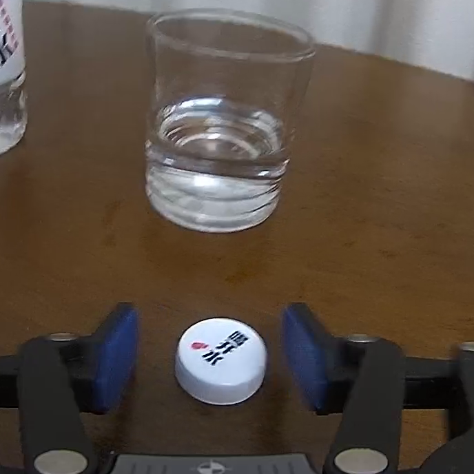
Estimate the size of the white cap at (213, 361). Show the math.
True size ~ 2.9 cm
Edge pixels: (176, 361), (266, 361)
Apparent size = 266 - 176 = 90 px
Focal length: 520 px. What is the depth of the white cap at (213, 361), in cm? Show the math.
Distance from the camera = focal length * true size / apparent size = 520 * 2.9 / 90 = 16.8 cm
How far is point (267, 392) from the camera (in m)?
0.16
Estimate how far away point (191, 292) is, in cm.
20.0
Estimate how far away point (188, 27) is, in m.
0.23
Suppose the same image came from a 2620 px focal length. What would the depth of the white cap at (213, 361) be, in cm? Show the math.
Distance from the camera = focal length * true size / apparent size = 2620 * 2.9 / 90 = 84.4 cm
